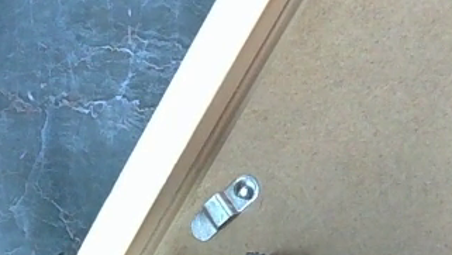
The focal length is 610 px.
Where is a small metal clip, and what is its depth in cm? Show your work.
Position in the image: (226, 203)
Endpoints: (193, 232), (255, 179)
Apparent size = sqrt((255 - 193)^2 + (232 - 179)^2) = 82 px
Real size ≈ 2.4 cm
Distance from the camera = focal length * real size / apparent size = 610 * 2.4 / 82 = 17.9 cm
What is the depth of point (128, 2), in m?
0.196
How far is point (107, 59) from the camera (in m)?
0.199
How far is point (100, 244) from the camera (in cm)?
17.4
